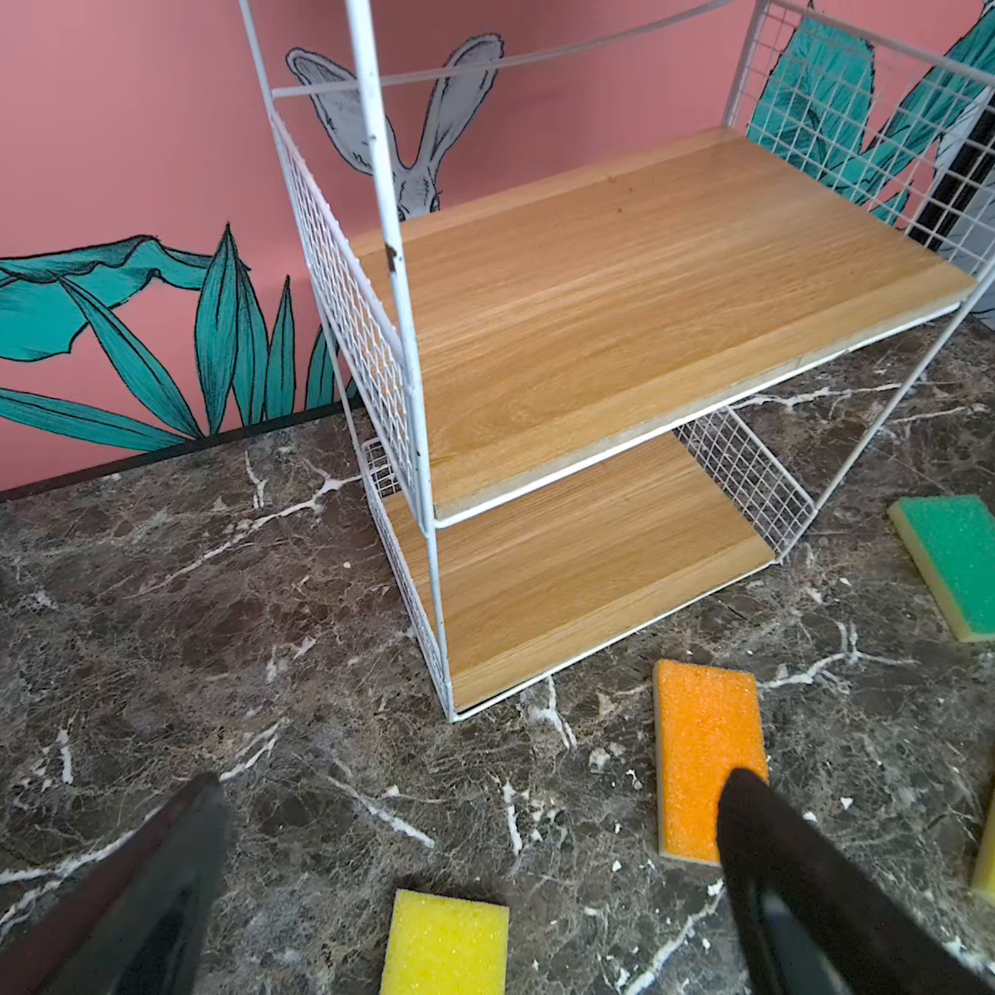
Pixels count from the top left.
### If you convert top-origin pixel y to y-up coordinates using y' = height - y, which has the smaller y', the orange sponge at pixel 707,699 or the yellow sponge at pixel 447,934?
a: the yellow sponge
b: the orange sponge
a

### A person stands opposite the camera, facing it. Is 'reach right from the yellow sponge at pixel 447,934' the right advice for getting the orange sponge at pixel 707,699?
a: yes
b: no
b

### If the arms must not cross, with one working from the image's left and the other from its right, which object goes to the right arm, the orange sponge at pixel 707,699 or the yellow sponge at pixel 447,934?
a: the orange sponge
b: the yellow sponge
a

